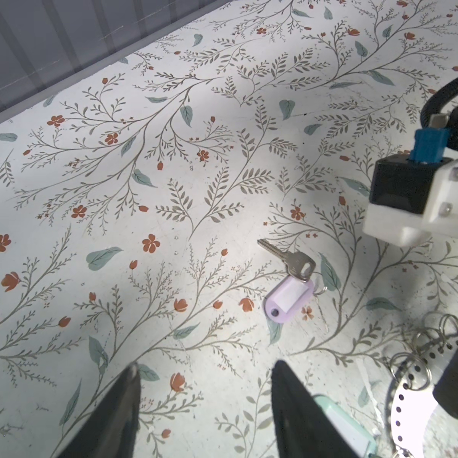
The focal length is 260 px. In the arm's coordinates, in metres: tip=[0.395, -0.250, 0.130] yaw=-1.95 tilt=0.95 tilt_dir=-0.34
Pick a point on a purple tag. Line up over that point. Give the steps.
Purple tag: pixel (287, 299)
Going straight down, the gripper lands at: (210, 375)
Error right in the image ≈ 0.065 m
Error up in the image ≈ 0.052 m
Image right, in the arm's axes = (cos(yaw), sin(yaw)) = (cos(-1.95), sin(-1.95)) = (-0.370, -0.929)
Image up, in the arm's axes = (-sin(yaw), cos(yaw)) = (0.929, -0.370)
Move = error right × image right + error up × image up = 0.065 × (-0.370, -0.929) + 0.052 × (0.929, -0.370) = (0.024, -0.080) m
Goal = tip + move = (0.395, -0.250) + (0.024, -0.080) = (0.419, -0.330) m
Distance to move = √(0.024² + (-0.080)²) = 0.084 m
Lined up before the move (within 0.02 m)? 0.084 ≥ 0.02, so no
